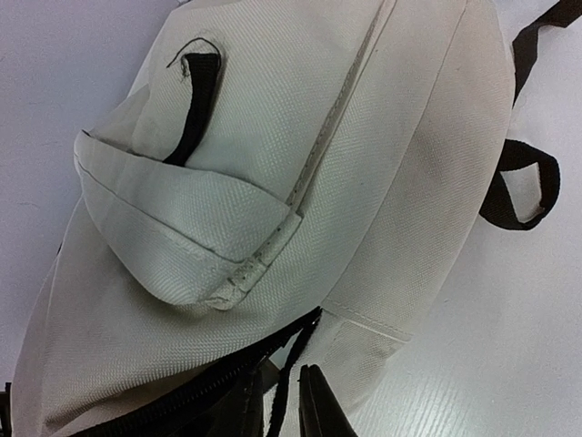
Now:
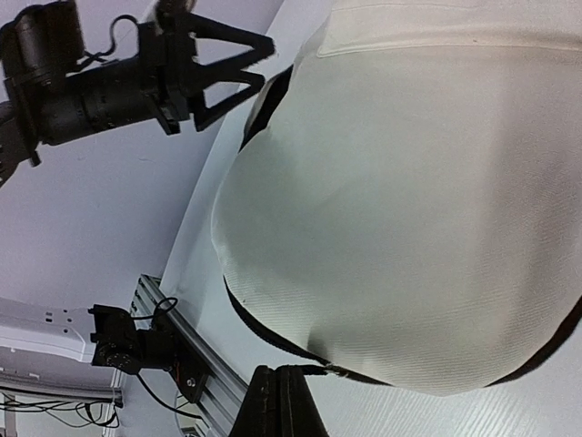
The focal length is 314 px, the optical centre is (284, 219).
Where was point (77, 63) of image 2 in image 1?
moved
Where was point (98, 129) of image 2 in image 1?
moved
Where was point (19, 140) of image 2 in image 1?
moved
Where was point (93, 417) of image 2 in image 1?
out of view
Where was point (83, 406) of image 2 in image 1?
out of view
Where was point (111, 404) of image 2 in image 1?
out of view
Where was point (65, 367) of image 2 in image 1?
out of view
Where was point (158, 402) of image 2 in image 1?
out of view
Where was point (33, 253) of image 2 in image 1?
out of view
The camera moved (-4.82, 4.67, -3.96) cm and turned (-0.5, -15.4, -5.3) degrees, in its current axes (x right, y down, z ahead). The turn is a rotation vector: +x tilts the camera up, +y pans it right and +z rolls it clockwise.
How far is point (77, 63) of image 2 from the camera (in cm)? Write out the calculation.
Same point in image 1: it moved, so can't triangulate
Depth by eye ≈ 19.3 cm
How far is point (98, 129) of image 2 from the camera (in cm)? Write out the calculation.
Same point in image 1: it moved, so can't triangulate
Depth by eye ≈ 22.5 cm
